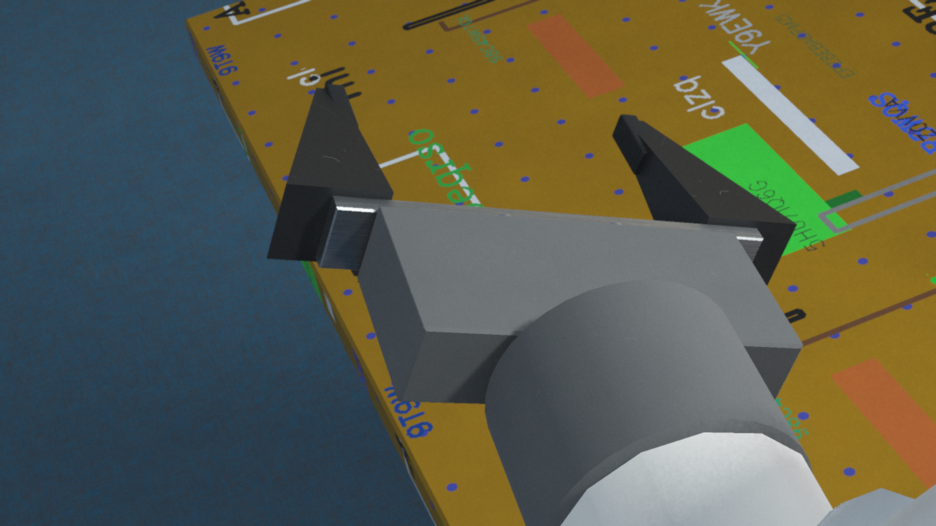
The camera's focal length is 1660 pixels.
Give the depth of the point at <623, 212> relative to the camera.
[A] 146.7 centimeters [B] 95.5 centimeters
[B]
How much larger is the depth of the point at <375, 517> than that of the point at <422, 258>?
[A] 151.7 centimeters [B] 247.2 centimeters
[A]
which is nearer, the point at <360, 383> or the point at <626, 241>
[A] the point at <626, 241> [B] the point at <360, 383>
[A]
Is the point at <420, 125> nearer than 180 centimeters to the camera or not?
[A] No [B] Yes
[B]
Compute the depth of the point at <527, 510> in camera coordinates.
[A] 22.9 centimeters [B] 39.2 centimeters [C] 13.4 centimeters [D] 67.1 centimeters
[B]
